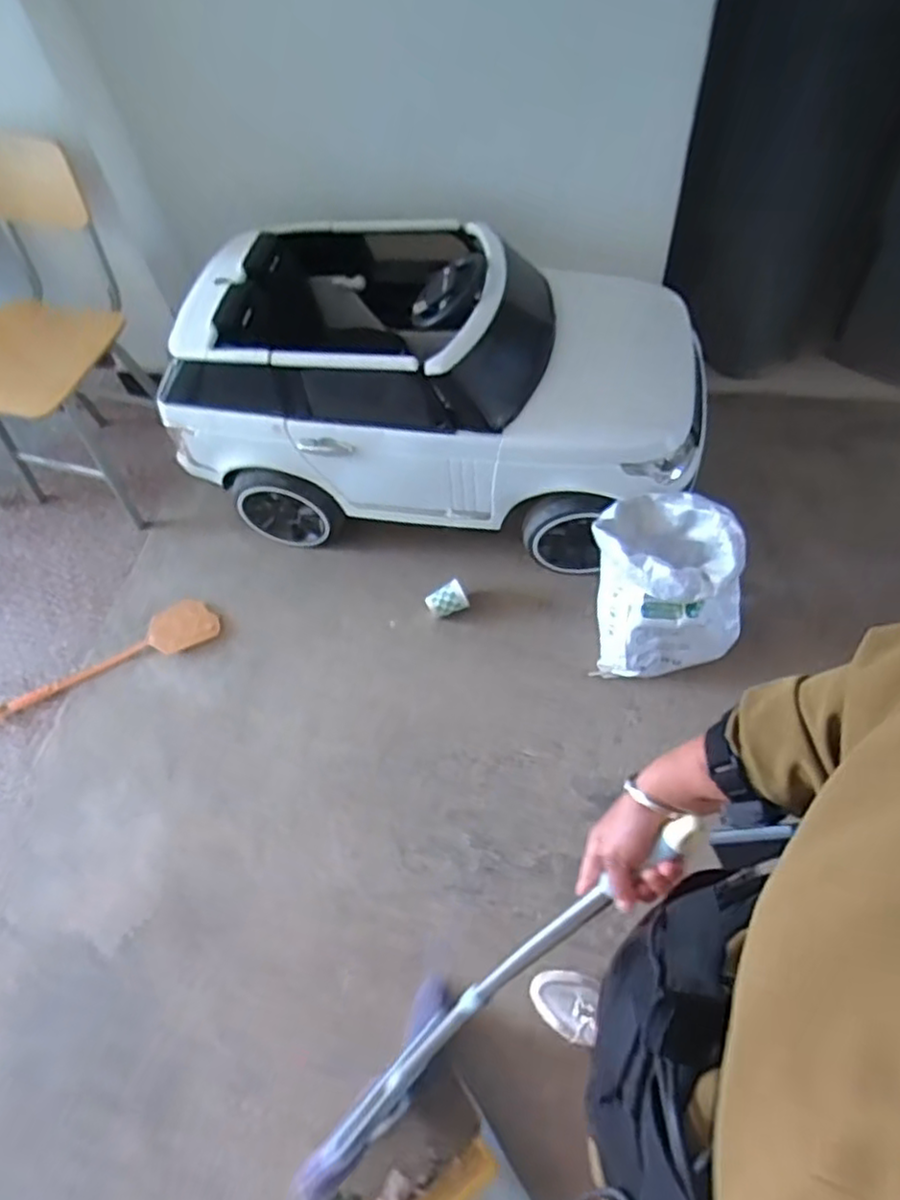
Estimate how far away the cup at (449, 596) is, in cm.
155.8
